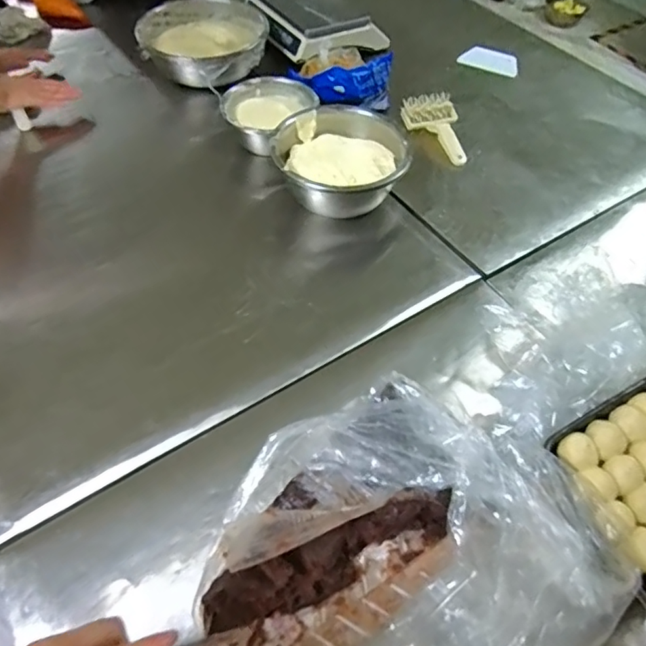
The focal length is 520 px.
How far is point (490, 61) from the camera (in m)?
1.367
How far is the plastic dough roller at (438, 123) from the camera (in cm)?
113.9
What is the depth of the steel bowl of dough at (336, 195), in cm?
98.3
